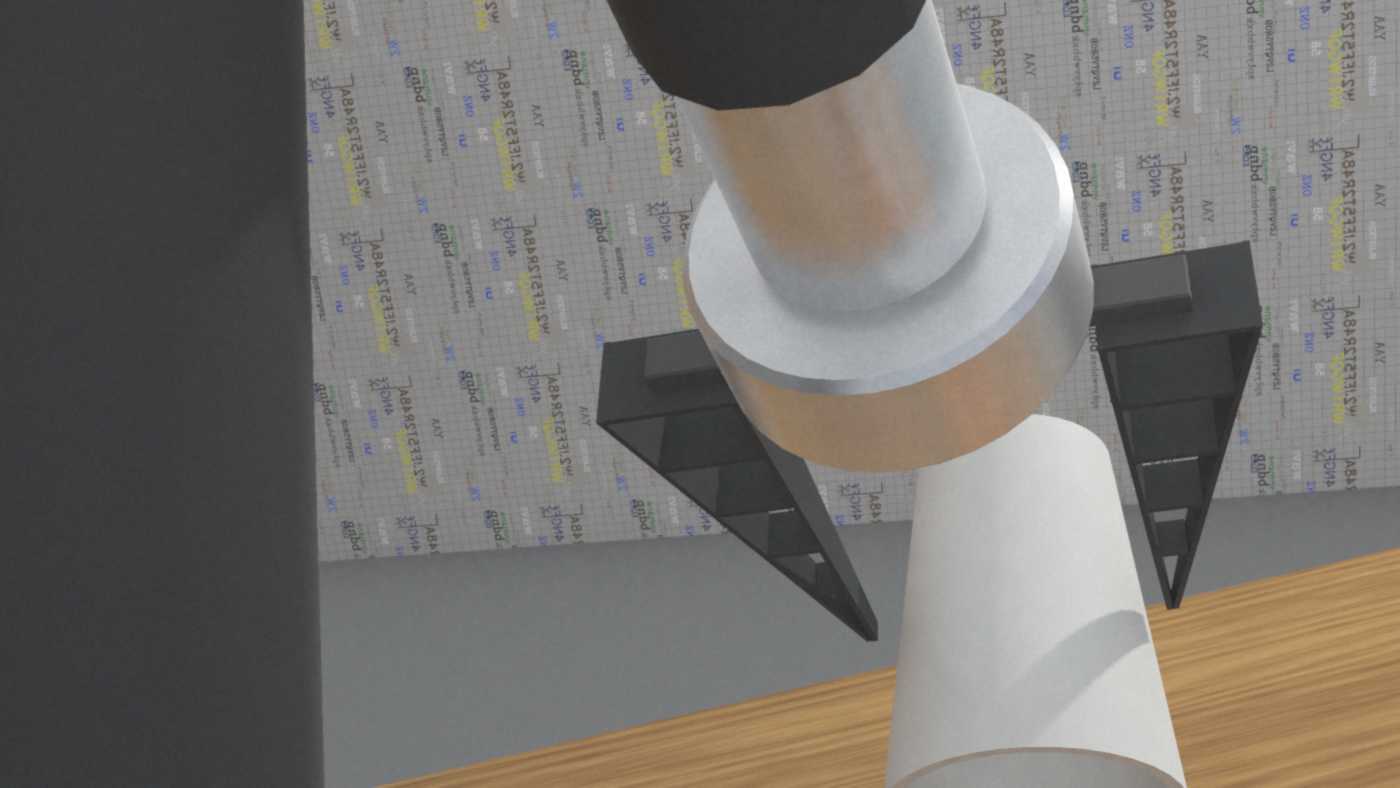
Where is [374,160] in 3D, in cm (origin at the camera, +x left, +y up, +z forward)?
(53.8, 38.6, 309.0)

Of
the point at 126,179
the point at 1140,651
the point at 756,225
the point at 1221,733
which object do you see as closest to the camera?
the point at 126,179

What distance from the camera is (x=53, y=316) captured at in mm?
209

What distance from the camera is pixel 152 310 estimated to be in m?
0.21

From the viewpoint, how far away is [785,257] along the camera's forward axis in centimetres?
33.2

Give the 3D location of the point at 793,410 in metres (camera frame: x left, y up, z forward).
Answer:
(-0.017, -0.003, 0.346)

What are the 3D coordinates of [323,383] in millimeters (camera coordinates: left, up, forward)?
(653, 18, 3244)

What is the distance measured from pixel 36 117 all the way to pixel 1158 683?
32.6 cm

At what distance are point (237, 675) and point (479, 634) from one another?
9.296 ft

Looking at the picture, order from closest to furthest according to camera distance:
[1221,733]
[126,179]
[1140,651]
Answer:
1. [126,179]
2. [1140,651]
3. [1221,733]

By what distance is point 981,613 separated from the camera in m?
0.45

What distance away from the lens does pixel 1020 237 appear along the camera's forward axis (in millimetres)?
340

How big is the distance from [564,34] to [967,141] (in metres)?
2.72

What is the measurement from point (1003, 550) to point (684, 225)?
263.2cm

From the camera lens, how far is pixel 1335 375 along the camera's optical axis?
10.001ft

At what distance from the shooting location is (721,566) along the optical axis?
3143mm

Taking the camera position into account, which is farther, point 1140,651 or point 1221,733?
point 1221,733

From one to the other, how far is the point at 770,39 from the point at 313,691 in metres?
0.12

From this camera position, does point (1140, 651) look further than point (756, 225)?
Yes

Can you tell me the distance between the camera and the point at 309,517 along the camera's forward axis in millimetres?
240

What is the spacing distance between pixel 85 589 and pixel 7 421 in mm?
21

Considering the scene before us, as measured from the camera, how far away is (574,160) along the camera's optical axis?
10.018 feet

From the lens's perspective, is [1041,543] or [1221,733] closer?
[1041,543]
